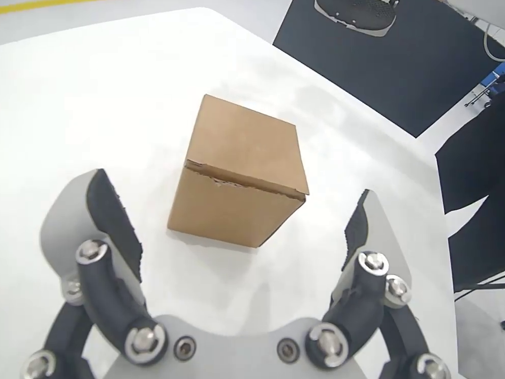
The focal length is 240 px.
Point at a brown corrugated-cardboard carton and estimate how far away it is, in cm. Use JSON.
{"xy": [243, 182], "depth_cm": 15.7}
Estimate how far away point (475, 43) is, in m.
0.725
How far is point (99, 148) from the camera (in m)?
0.232
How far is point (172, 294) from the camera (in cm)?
18.0
